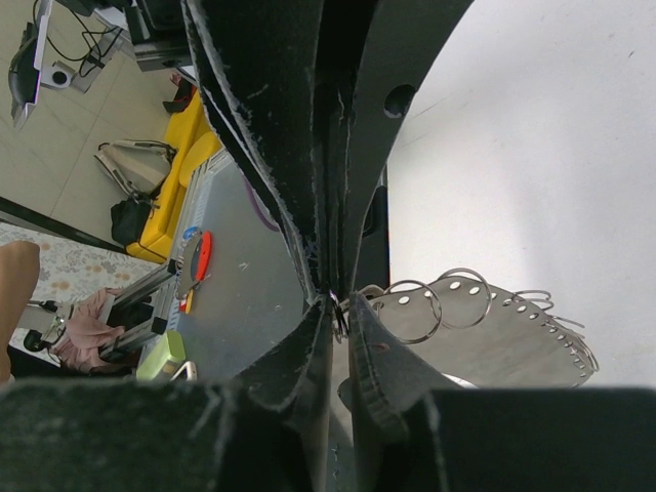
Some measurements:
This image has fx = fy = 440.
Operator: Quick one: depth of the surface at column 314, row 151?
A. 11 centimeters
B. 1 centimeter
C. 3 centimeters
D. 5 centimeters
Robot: A
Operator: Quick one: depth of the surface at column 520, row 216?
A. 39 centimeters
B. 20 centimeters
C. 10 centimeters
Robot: A
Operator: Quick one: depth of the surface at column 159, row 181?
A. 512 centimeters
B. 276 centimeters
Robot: B
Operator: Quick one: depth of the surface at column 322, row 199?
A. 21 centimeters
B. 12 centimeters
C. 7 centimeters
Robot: B
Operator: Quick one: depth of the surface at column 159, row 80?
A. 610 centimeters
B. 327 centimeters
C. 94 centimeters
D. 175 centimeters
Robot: B
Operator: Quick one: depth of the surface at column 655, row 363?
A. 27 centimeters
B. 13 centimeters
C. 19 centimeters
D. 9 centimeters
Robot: A
